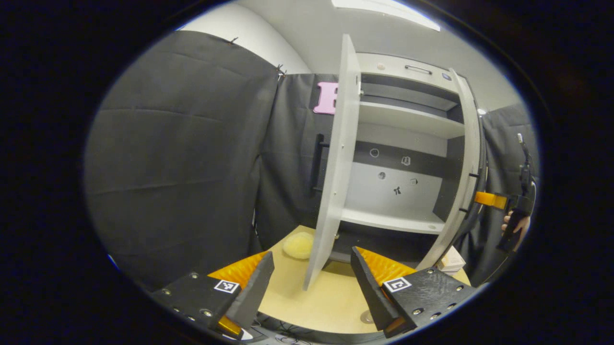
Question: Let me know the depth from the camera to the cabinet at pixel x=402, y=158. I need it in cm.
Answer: 66.1 cm

